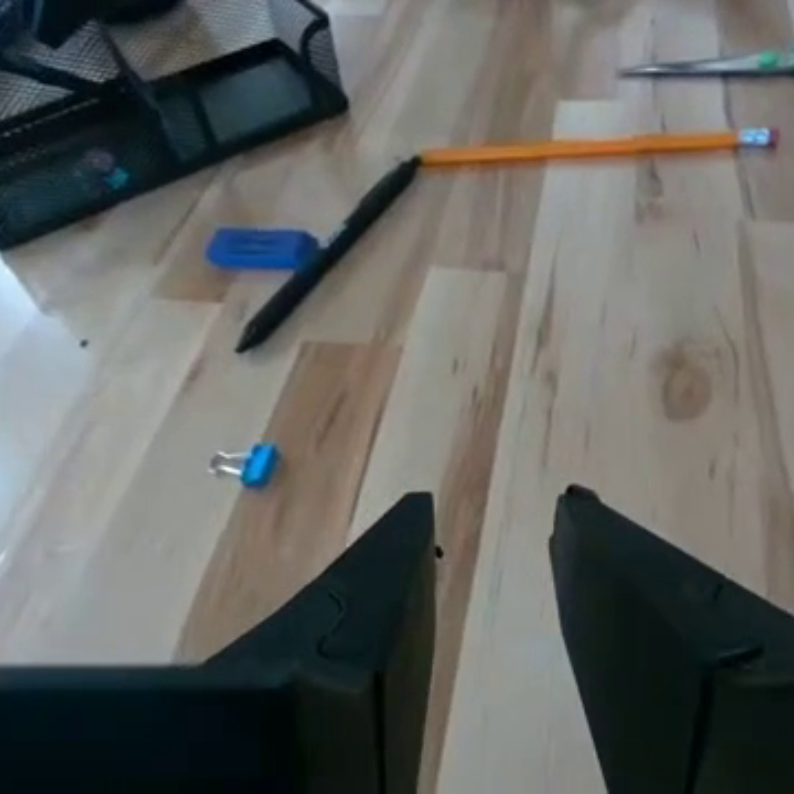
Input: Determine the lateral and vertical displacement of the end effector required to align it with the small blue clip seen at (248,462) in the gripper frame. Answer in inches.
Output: Left 3.1 in; down 2.0 in.
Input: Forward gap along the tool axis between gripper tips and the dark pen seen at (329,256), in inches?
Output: 8.8 in.
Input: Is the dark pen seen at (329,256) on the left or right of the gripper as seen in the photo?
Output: Left.
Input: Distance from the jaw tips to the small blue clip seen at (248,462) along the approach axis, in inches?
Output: 5.3 in.
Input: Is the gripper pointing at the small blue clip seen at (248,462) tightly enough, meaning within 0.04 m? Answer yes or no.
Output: No.
